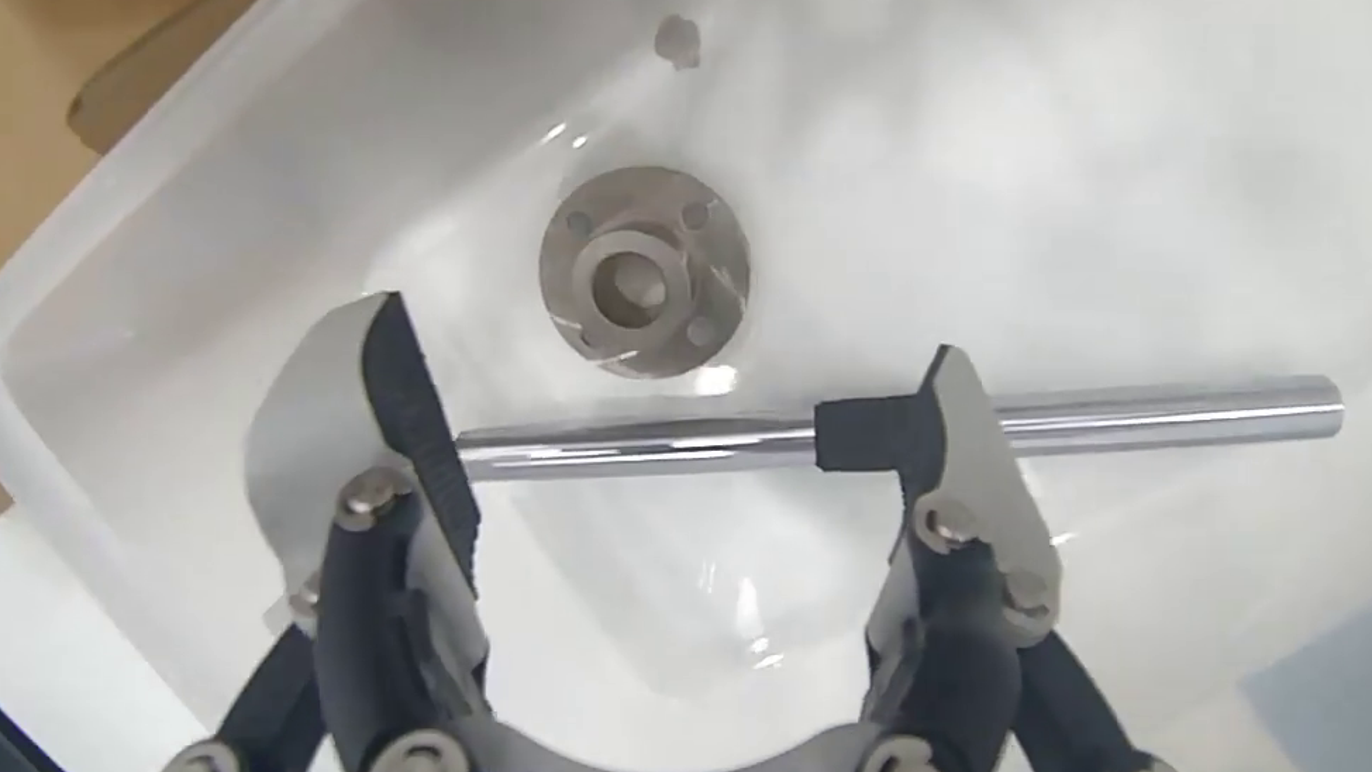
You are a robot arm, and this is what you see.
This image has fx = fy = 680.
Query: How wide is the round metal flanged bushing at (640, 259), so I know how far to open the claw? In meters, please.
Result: Best guess: 0.053 meters.
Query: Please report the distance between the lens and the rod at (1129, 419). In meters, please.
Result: Somewhere near 0.168 meters.
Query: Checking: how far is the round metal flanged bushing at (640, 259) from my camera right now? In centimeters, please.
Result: It's 16.6 centimeters away.
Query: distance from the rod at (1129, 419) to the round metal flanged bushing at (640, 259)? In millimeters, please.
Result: My estimate is 131 millimeters.
